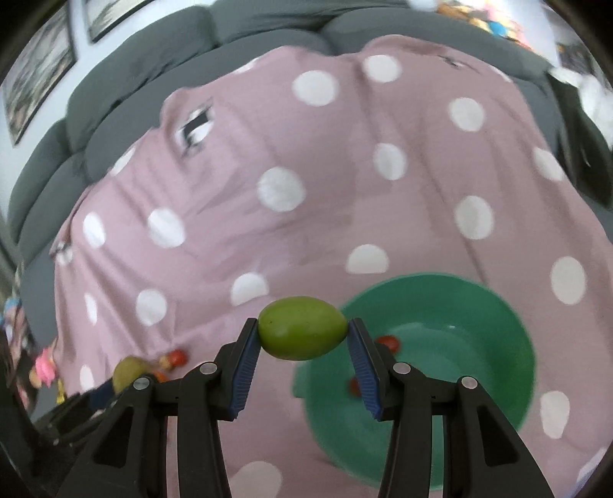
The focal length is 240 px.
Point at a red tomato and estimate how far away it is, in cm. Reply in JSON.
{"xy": [177, 358], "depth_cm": 31.4}
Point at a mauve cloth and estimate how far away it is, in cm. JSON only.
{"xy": [326, 179], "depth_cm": 34.2}
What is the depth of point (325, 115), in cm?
29.9
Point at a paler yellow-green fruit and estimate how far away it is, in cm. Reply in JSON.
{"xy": [303, 327], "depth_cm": 10.0}
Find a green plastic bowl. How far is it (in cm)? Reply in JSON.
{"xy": [454, 329], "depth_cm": 22.0}
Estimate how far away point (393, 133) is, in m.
0.343
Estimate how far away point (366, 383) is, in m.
0.077
